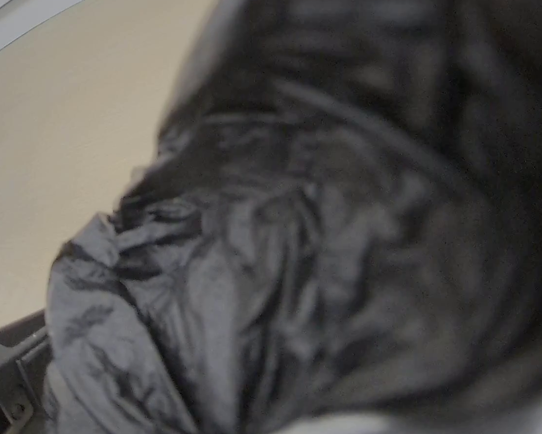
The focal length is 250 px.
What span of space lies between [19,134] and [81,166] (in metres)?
0.128

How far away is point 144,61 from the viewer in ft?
0.657

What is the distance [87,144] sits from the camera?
17.3 centimetres

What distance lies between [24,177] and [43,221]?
64 millimetres

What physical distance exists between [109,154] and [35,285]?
4.61 inches

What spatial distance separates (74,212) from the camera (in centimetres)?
15.6

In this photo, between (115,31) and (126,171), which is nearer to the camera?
(126,171)

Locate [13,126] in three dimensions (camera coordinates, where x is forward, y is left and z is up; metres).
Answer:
(0.189, 0.296, 0.088)

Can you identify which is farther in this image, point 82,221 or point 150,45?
point 150,45

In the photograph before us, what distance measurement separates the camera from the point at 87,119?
182 millimetres

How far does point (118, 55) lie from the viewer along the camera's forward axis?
209 mm

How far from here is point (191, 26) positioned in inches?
8.42

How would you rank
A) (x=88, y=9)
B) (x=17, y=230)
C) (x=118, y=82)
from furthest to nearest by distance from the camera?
(x=88, y=9)
(x=118, y=82)
(x=17, y=230)

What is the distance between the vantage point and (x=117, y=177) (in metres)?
0.163

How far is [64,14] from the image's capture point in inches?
10.80

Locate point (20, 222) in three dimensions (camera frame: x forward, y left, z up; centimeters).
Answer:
(15.4, 20.8, -1.7)

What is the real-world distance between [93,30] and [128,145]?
25.2 centimetres

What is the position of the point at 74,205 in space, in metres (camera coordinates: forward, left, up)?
(0.157, 0.146, 0.002)

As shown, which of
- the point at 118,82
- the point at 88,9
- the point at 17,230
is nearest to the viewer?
the point at 17,230

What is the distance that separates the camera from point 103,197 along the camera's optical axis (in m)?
0.158

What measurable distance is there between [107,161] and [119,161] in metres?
0.011

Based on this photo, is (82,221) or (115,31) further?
(115,31)

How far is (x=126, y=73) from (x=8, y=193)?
17.0 centimetres
